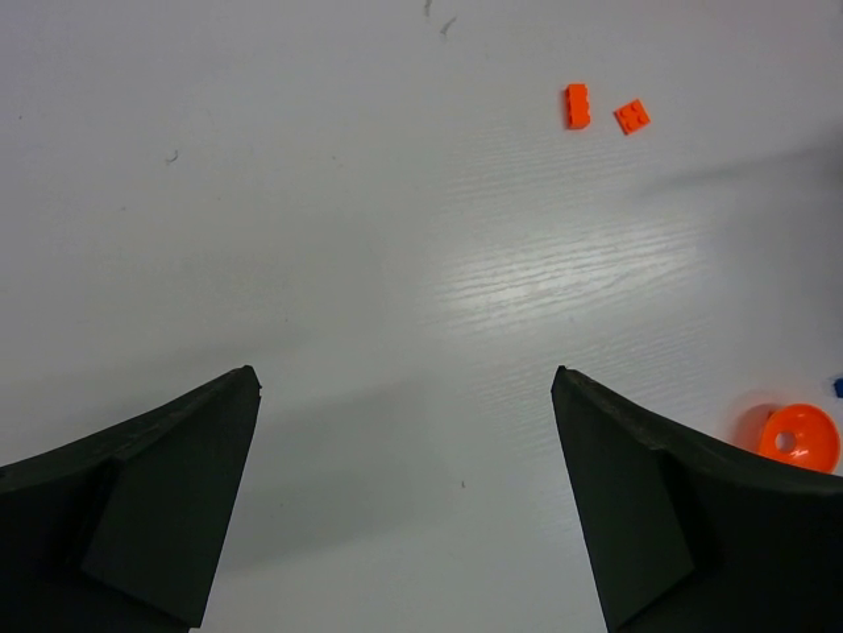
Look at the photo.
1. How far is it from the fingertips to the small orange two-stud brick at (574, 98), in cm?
about 22.4 cm
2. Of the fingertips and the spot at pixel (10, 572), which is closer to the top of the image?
the fingertips
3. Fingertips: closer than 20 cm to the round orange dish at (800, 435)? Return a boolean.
false
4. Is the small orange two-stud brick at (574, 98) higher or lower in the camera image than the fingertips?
higher
